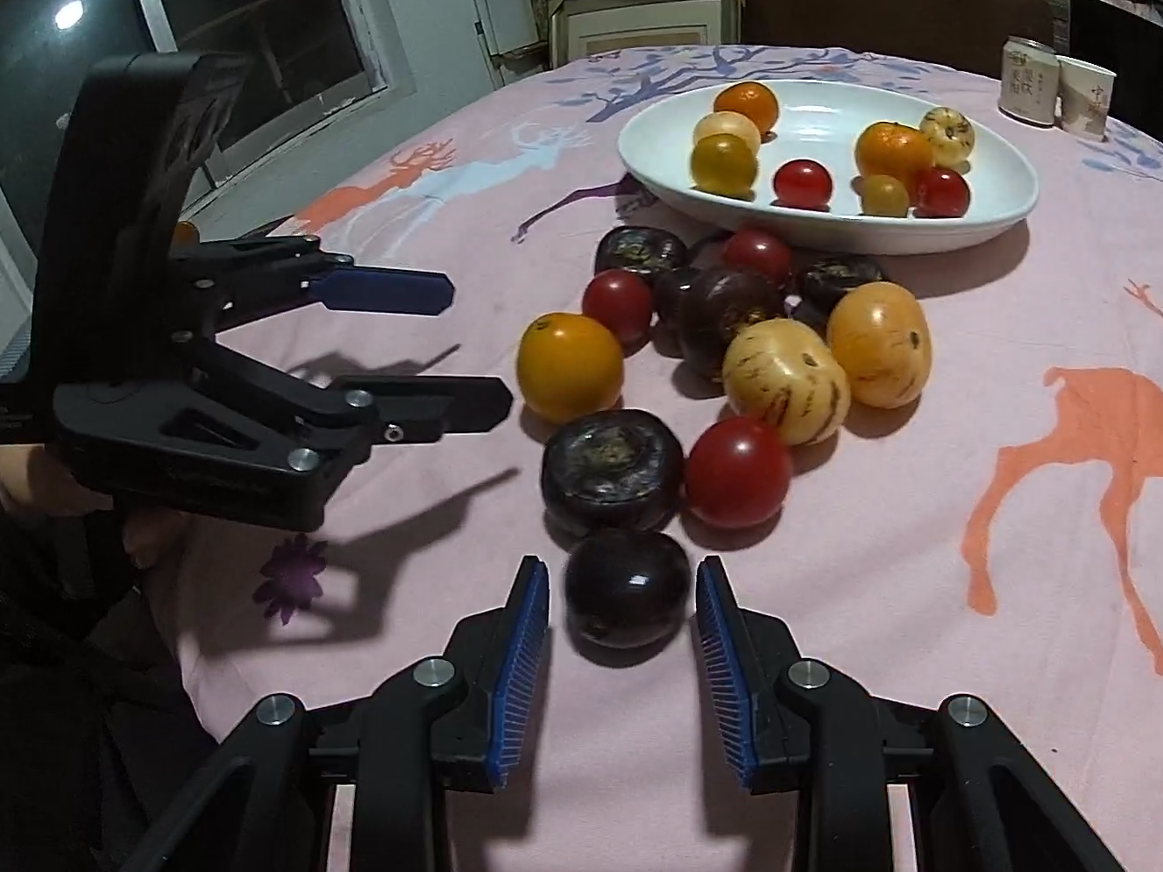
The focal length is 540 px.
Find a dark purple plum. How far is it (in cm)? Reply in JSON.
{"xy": [627, 586], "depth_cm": 12.1}
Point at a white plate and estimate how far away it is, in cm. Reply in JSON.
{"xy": [1007, 190], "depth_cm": 23.2}
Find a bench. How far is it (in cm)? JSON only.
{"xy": [1060, 628], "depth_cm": 10.8}
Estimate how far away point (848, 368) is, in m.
0.159
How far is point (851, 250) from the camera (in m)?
0.214
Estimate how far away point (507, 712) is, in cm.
7.6
